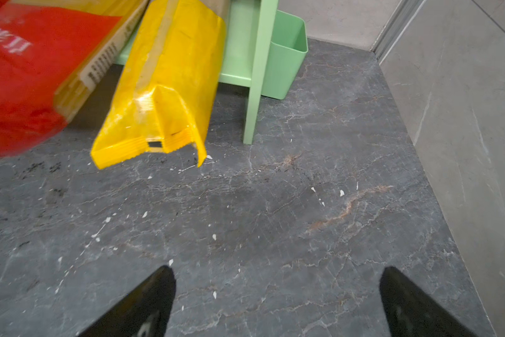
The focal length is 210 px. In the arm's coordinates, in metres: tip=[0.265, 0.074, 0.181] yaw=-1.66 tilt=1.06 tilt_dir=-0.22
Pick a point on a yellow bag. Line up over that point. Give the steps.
Yellow bag: at (166, 73)
Where the gripper would land: (246, 292)
Offset right in the image: about -0.080 m
Offset up in the image: about 0.111 m
Image right, in the arm's axes = (cos(yaw), sin(yaw)) = (cos(-1.66), sin(-1.66)) = (-0.089, -0.996)
Image up, in the arm's axes = (-sin(yaw), cos(yaw)) = (0.996, -0.089)
Move = offset right * image right + offset up * image up = -0.080 * (-0.089, -0.996) + 0.111 * (0.996, -0.089) = (0.118, 0.070) m
Goal = tip + move = (0.265, 0.074) + (0.118, 0.070) = (0.383, 0.144) m
Distance to move = sqrt(0.118^2 + 0.070^2) = 0.137 m
Lined up before moving (within 0.02 m)? 0.137 >= 0.02, so no
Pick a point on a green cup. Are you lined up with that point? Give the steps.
Green cup: at (284, 56)
Where the gripper would land: (246, 292)
Offset right in the image: about 0.020 m
Offset up in the image: about 0.273 m
Image right, in the arm's axes = (cos(yaw), sin(yaw)) = (cos(-1.66), sin(-1.66)) = (-0.089, -0.996)
Image up, in the arm's axes = (-sin(yaw), cos(yaw)) = (0.996, -0.089)
Move = offset right * image right + offset up * image up = 0.020 * (-0.089, -0.996) + 0.273 * (0.996, -0.089) = (0.270, -0.044) m
Goal = tip + move = (0.265, 0.074) + (0.270, -0.044) = (0.535, 0.030) m
Distance to move = sqrt(0.270^2 + (-0.044)^2) = 0.274 m
Lined up (within 0.02 m)? 0.274 >= 0.02, so no
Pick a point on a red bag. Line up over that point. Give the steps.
Red bag: at (29, 73)
Where the gripper would land: (246, 292)
Offset right in the image: about -0.160 m
Offset up in the image: about 0.100 m
Image right, in the arm's axes = (cos(yaw), sin(yaw)) = (cos(-1.66), sin(-1.66)) = (-0.089, -0.996)
Image up, in the arm's axes = (-sin(yaw), cos(yaw)) = (0.996, -0.089)
Move = offset right * image right + offset up * image up = -0.160 * (-0.089, -0.996) + 0.100 * (0.996, -0.089) = (0.114, 0.150) m
Goal = tip + move = (0.265, 0.074) + (0.114, 0.150) = (0.379, 0.224) m
Distance to move = sqrt(0.114^2 + 0.150^2) = 0.188 m
Lined up before moving (within 0.02 m)? 0.188 >= 0.02, so no
